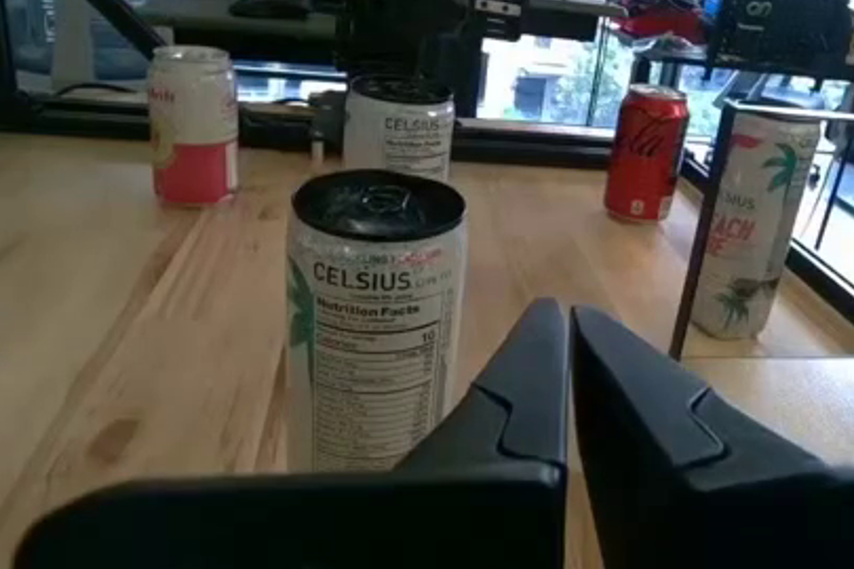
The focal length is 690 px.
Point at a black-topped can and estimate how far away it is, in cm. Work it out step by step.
Pixel: (380, 220)
Opposite edges: (287, 321), (458, 321)
Size in pixels = 458 - 287 = 171 px
True size ≈ 5.1 cm
Depth = focal length · true size / size in pixels = 690 · 5.1 / 171 = 20.6 cm
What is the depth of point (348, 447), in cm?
20.8
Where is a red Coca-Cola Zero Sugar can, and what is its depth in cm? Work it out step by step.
Pixel: (652, 119)
Opposite edges: (633, 220), (659, 88)
Size in pixels = √((659 - 633)² + (220 - 88)²) = 135 px
True size ≈ 12.4 cm
Depth = focal length · true size / size in pixels = 690 · 12.4 / 135 = 63.4 cm
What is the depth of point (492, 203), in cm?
65.4
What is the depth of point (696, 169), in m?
0.793
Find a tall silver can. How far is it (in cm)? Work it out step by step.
Pixel: (772, 140)
Opposite edges: (721, 339), (780, 117)
Size in pixels = √((780 - 721)² + (339 - 117)²) = 230 px
True size ≈ 15.4 cm
Depth = focal length · true size / size in pixels = 690 · 15.4 / 230 = 46.2 cm
